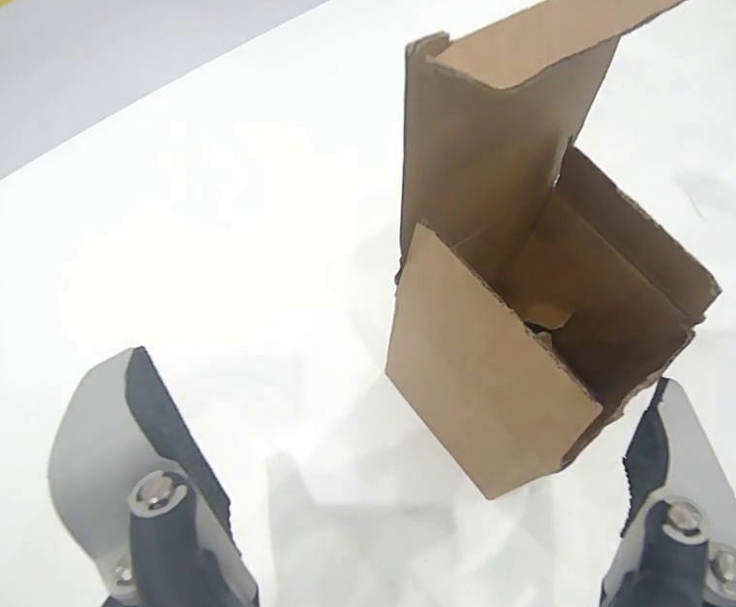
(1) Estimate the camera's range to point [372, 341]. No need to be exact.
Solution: Roughly 24 cm.
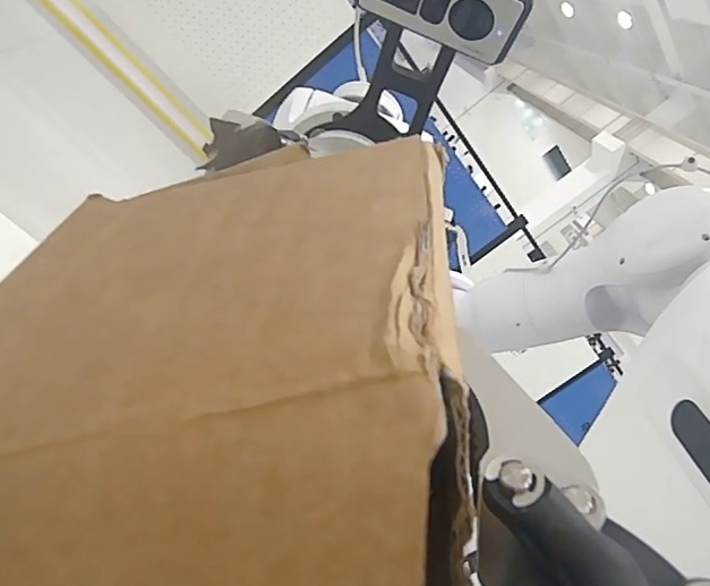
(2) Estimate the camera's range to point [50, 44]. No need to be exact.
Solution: Roughly 246 cm.
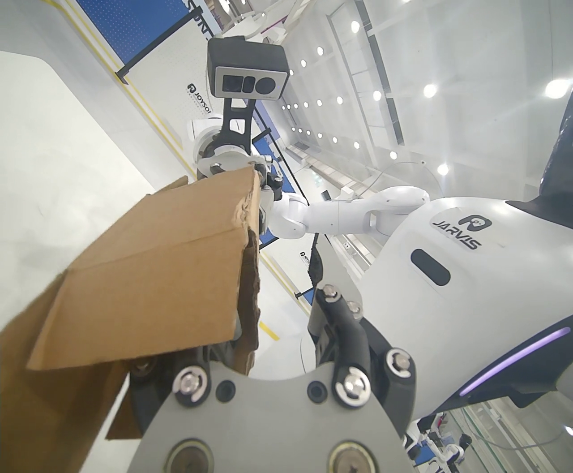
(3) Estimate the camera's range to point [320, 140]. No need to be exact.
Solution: Roughly 714 cm.
